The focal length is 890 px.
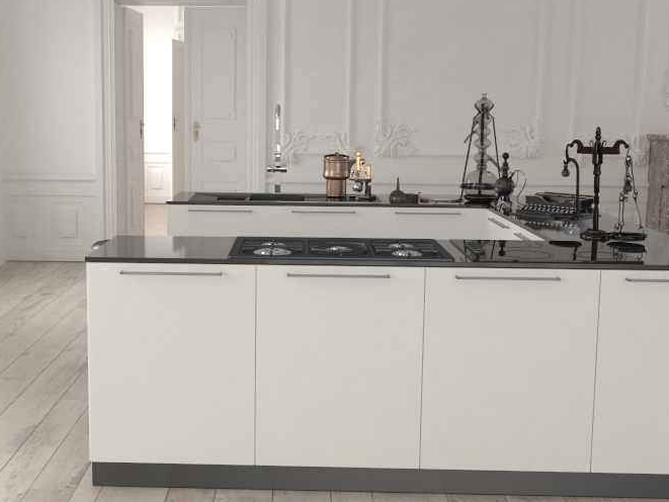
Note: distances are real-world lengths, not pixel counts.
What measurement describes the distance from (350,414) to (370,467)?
0.22 m

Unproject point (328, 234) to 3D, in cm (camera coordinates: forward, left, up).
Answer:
(532, 4, 10)

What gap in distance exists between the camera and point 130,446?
336cm

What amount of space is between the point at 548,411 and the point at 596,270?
551 mm

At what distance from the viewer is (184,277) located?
10.7 feet

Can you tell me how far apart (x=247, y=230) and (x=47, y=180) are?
3537mm

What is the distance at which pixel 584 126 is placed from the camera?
8225 millimetres

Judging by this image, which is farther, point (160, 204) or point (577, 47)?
point (160, 204)

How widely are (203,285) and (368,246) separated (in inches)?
28.1

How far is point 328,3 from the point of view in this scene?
7.96 metres

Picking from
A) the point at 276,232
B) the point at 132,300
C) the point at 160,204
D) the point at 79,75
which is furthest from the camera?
the point at 160,204

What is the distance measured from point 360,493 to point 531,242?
1.25 meters

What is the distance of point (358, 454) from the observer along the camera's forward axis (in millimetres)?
3400

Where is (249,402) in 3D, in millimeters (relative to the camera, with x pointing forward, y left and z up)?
(3352, 319, -564)

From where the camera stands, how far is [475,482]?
3.45 meters

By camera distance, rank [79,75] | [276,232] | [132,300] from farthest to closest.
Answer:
[79,75] → [276,232] → [132,300]

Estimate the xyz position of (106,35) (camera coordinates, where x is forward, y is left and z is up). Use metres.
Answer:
(7.91, 2.06, 1.95)

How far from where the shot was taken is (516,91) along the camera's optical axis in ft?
26.7

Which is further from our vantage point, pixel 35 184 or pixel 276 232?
pixel 35 184

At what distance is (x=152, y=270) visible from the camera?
10.7 ft

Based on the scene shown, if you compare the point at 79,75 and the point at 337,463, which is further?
the point at 79,75

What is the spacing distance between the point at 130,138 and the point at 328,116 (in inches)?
82.0

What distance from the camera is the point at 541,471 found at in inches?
135
